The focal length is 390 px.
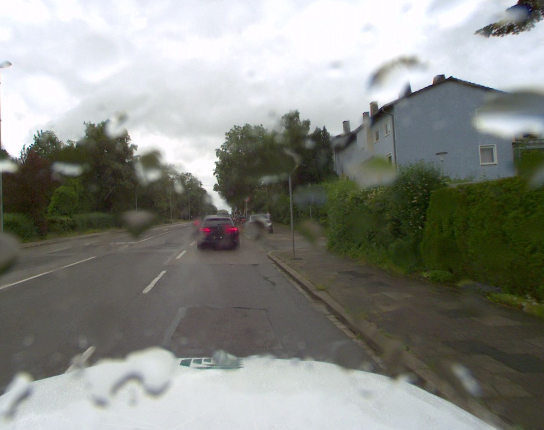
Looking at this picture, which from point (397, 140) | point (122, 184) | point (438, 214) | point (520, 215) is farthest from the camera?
point (122, 184)

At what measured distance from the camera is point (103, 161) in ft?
142

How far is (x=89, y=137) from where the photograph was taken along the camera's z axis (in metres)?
46.8

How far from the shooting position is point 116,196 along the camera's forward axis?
4514 centimetres

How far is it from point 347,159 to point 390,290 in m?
37.8

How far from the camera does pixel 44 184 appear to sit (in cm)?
2712

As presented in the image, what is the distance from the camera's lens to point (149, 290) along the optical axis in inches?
286

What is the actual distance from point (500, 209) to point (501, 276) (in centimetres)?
100

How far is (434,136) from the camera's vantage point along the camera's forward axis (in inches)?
1224

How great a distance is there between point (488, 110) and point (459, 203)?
94.1 feet

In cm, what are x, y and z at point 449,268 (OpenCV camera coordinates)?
(327, 101, 807)

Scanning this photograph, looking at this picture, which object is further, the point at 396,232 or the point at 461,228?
the point at 396,232

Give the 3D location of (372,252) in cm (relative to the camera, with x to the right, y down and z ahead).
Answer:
(246, 95, 1051)

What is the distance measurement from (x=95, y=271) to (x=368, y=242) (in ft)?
23.9

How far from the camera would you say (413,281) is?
25.8 feet

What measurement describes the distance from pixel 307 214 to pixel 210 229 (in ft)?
43.2

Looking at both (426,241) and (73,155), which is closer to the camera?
(426,241)

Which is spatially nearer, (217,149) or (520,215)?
(520,215)

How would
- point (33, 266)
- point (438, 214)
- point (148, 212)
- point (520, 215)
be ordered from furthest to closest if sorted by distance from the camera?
1. point (148, 212)
2. point (33, 266)
3. point (438, 214)
4. point (520, 215)

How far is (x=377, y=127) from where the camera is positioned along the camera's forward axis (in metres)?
35.1

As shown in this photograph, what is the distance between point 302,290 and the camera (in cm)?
761

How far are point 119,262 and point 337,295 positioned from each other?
731 cm

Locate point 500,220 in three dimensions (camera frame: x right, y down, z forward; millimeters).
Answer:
(3294, 84, 6399)
